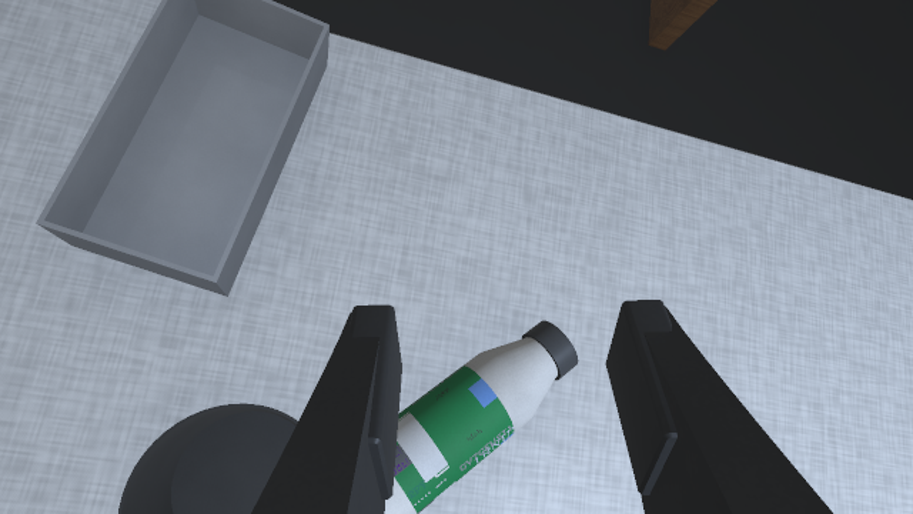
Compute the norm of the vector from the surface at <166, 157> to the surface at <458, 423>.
203 mm.

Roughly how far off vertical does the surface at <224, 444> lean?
90 deg.

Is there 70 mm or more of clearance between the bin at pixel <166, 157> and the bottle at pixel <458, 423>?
Yes.

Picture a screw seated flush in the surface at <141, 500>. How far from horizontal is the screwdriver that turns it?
3 deg.

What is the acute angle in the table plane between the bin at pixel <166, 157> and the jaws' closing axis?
72 deg.

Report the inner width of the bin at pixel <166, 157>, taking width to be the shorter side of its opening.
72 mm.

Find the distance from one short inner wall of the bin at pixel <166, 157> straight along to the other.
142 mm.

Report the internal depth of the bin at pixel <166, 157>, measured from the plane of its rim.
36 mm.

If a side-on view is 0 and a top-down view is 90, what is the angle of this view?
70 deg.

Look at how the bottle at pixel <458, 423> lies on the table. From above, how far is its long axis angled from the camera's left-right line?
36 deg.

